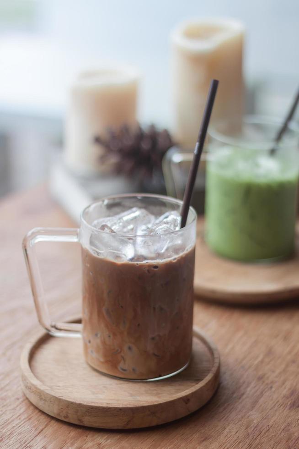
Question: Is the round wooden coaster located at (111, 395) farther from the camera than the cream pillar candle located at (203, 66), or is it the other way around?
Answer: The cream pillar candle

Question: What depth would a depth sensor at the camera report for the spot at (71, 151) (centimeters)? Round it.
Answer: 102 cm

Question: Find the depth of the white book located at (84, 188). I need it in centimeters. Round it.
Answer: 96 cm

